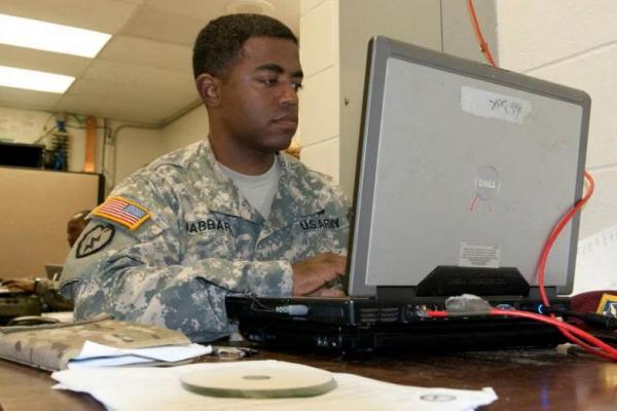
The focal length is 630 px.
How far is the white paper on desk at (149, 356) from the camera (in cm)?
60.7
